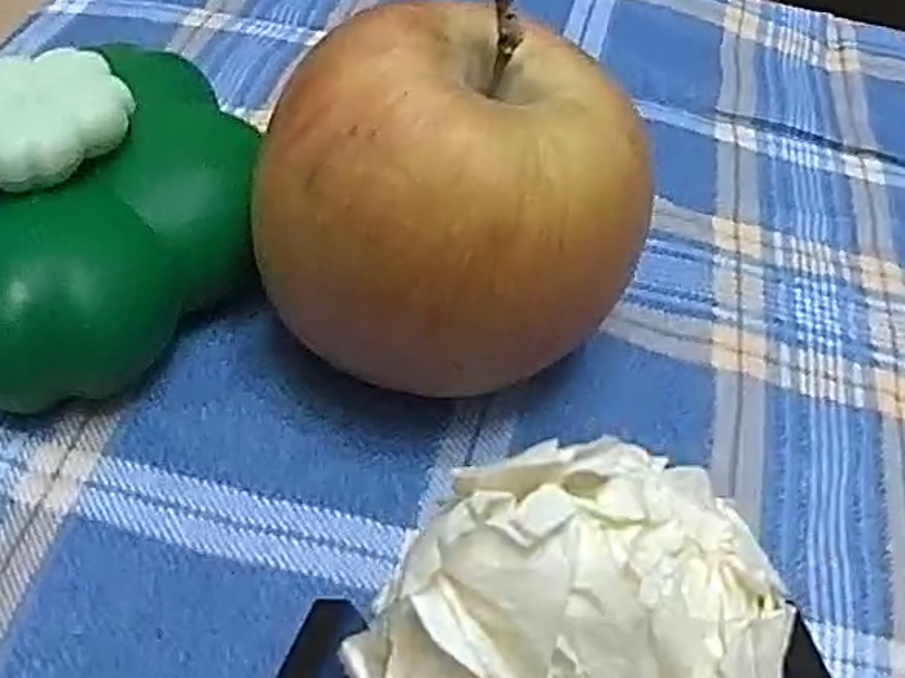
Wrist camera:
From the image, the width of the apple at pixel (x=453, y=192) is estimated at 0.063 m.
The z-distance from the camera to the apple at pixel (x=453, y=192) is 0.132 m.
